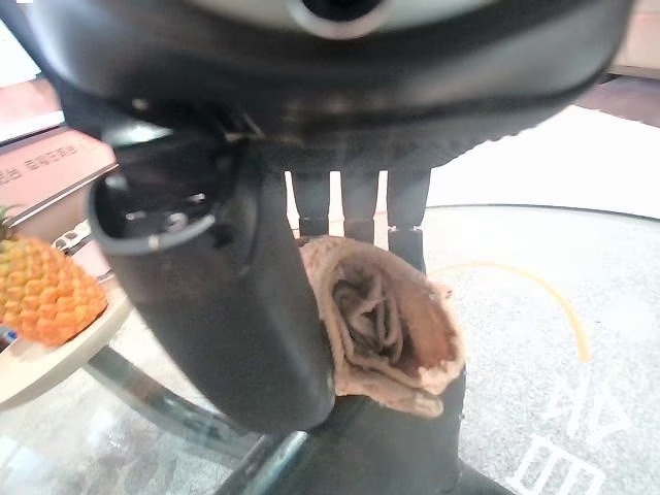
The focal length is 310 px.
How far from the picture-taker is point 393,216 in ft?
0.40

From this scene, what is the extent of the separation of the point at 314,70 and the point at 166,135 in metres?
0.03

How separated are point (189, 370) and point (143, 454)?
27.13 inches

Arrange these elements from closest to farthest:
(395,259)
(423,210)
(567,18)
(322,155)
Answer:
1. (567,18)
2. (322,155)
3. (395,259)
4. (423,210)

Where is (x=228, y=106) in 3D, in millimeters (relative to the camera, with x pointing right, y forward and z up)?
(-16, 49, 24)

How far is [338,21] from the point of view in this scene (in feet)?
0.13

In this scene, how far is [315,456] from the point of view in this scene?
0.09m

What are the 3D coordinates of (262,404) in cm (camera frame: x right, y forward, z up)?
(-1.5, 7.1, -3.3)

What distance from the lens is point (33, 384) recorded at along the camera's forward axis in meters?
0.25

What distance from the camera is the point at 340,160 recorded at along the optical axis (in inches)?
2.59

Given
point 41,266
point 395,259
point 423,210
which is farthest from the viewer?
point 41,266

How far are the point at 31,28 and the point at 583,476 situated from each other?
18.2cm

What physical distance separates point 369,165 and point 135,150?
0.151 ft

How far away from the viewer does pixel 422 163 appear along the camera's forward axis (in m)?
0.07

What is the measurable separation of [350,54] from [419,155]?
3.0cm

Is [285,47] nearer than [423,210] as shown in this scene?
Yes

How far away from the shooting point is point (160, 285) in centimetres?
5.1

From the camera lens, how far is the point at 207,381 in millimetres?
67

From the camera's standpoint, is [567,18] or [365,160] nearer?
[567,18]

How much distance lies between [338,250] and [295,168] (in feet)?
0.09

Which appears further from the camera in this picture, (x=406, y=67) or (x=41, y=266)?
(x=41, y=266)

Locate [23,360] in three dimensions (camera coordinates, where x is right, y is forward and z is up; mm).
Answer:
(-302, 306, -101)

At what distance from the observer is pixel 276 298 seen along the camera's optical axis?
0.06 metres
